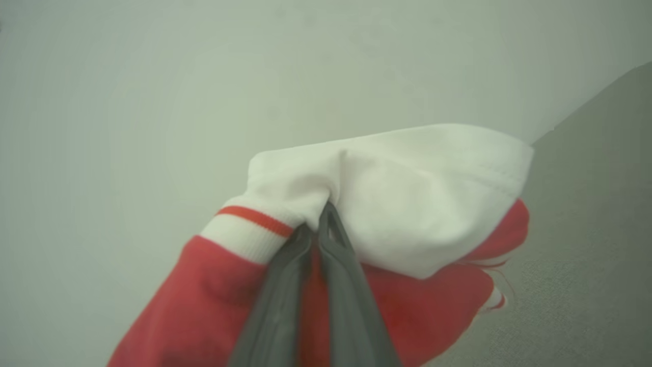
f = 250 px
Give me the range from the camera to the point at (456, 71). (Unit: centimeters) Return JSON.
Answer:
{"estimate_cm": 66.8}
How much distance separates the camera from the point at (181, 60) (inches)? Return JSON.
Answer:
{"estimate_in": 22.0}
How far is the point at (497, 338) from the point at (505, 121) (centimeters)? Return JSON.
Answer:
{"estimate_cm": 67.8}
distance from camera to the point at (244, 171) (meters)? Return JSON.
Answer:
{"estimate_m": 0.598}
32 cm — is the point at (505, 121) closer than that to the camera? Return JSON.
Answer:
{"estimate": false}
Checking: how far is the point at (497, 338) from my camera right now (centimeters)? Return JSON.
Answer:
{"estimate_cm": 25.4}
